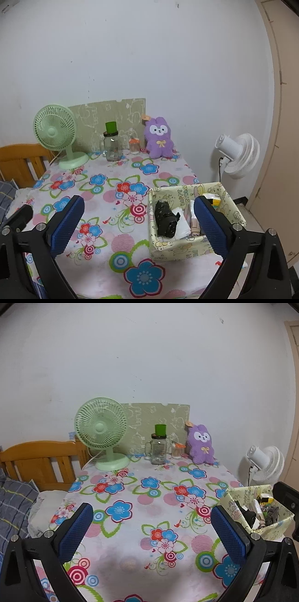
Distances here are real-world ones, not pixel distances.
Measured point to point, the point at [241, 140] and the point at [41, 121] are 105.0 centimeters apart.
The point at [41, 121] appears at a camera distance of 46.4 centimeters.
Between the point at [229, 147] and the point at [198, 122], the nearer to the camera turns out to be the point at [229, 147].
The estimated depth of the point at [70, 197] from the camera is 42.9 centimeters.
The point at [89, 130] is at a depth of 74.3 centimeters.
